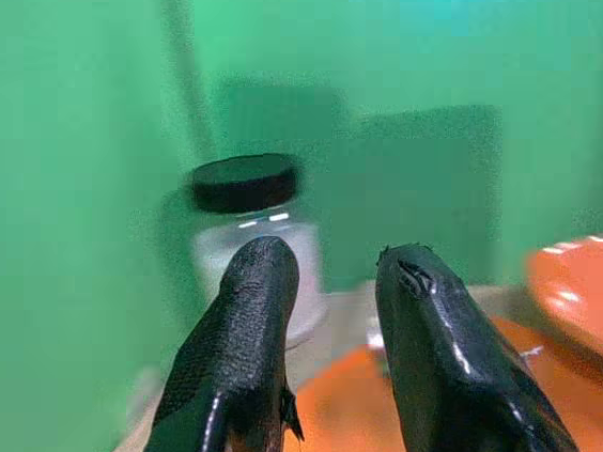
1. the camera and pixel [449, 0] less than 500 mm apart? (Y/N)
Y
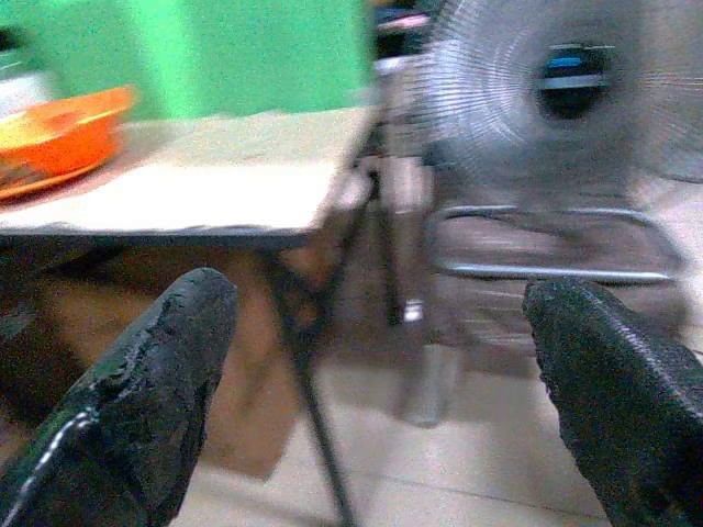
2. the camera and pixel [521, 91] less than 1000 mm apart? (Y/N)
Y
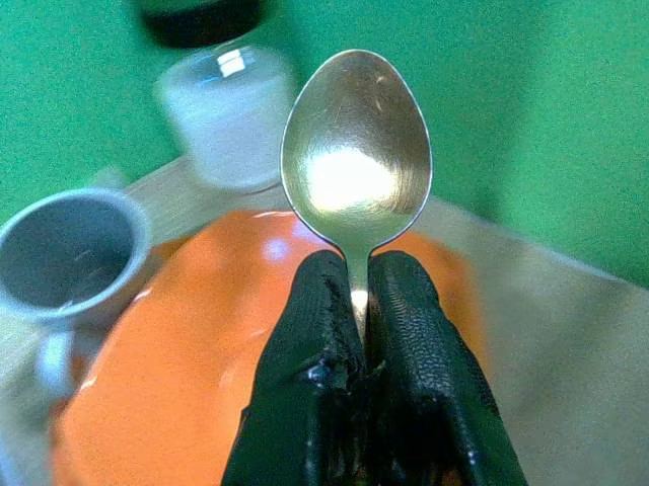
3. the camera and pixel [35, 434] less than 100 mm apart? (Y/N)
N
